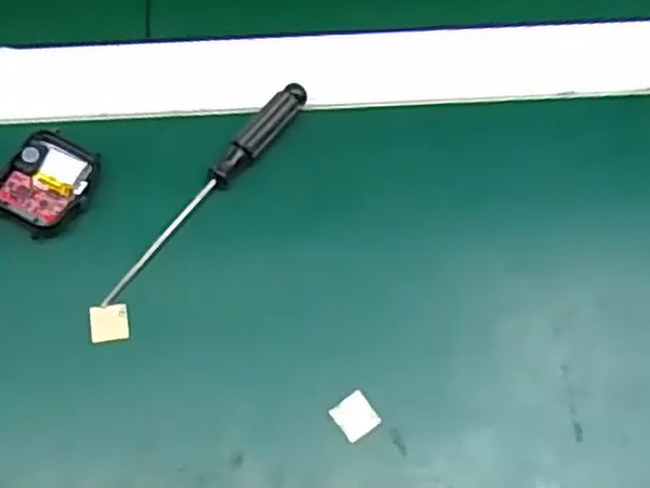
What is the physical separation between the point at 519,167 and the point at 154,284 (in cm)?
18.0

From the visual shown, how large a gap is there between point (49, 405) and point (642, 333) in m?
0.247

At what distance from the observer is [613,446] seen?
31.7cm

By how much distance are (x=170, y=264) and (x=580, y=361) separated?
0.174 m

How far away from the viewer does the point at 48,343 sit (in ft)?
0.987

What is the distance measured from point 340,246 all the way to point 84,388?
0.415 feet

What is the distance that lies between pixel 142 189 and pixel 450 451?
0.169 metres

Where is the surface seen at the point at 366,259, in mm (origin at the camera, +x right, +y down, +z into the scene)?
(17, 7, 343)

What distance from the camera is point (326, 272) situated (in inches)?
13.22

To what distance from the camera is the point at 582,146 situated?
384 millimetres

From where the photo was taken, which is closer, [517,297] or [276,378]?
[276,378]

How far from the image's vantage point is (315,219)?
34.5 centimetres

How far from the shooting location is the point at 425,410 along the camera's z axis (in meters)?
0.314

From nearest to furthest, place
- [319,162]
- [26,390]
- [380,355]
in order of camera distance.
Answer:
1. [26,390]
2. [380,355]
3. [319,162]

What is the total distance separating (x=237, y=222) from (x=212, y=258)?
0.020 metres

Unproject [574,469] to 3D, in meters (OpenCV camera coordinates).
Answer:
(0.096, 0.088, 0.313)

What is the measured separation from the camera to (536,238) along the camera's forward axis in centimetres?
35.9

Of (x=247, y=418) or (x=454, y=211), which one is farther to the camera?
(x=454, y=211)

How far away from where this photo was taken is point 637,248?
36.1 centimetres

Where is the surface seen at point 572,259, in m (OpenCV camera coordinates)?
(0.107, 0.007, 0.355)

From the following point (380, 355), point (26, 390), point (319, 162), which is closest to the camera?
point (26, 390)

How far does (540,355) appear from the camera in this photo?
12.98 inches

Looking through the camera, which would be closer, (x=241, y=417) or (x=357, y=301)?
(x=241, y=417)
